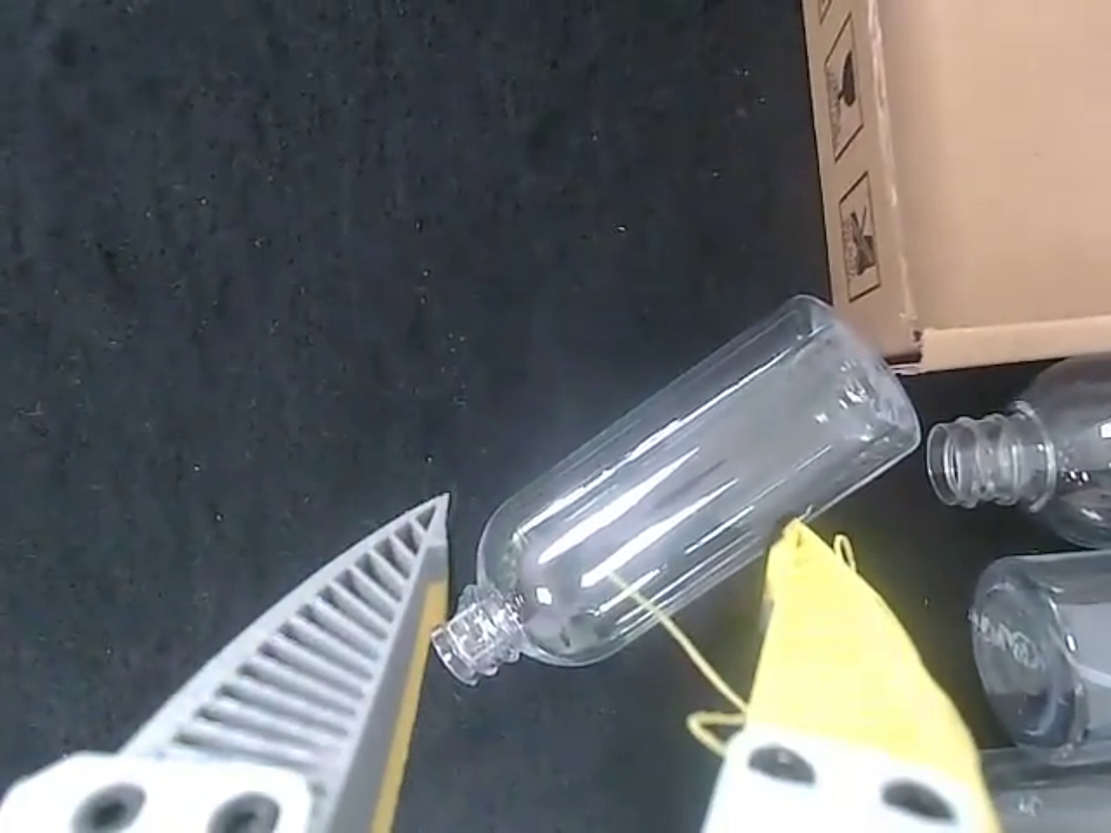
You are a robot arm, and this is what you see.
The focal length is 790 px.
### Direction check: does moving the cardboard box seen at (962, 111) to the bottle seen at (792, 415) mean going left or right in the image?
left

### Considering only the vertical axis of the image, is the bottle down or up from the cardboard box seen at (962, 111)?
down

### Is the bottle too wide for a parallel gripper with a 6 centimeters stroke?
nope

